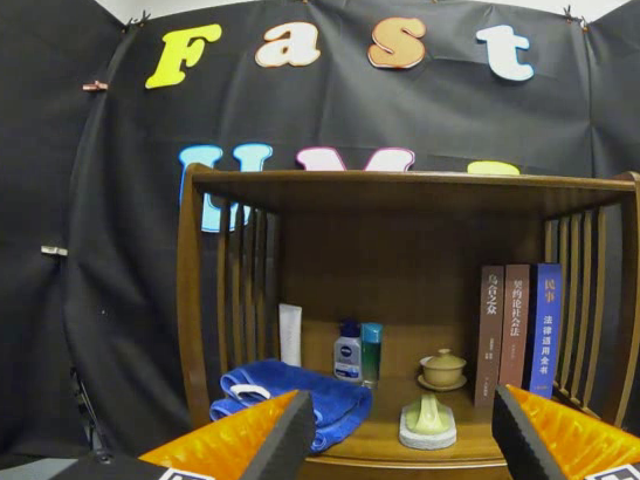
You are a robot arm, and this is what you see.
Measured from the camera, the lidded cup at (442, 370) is 61.7 cm away.
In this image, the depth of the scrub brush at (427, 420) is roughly 43.0 cm.
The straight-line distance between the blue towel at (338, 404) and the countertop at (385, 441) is 8.7 cm.
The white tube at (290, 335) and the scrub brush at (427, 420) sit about 33.9 cm from each other.
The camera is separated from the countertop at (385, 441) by 44.3 cm.
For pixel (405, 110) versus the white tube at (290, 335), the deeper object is pixel (405, 110).
